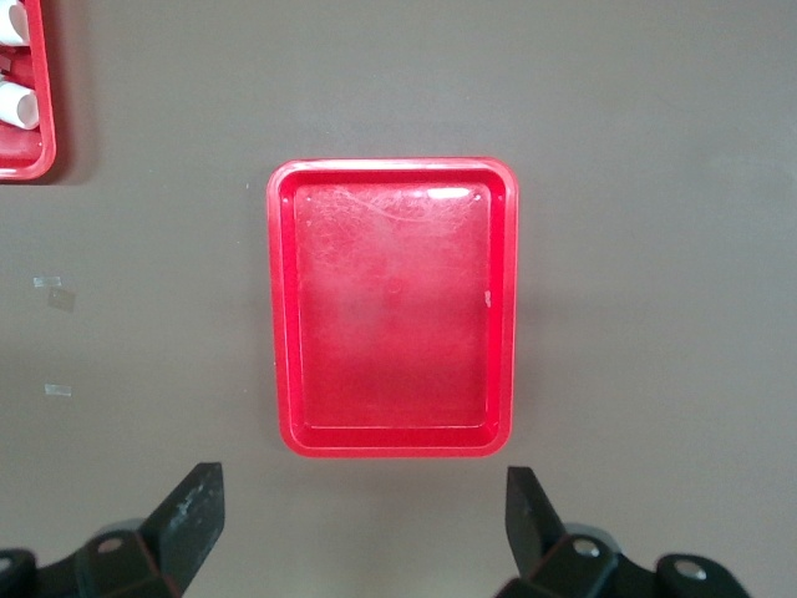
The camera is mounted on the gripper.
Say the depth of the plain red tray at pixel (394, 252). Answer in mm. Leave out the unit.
548
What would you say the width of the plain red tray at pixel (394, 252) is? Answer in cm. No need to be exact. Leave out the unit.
27
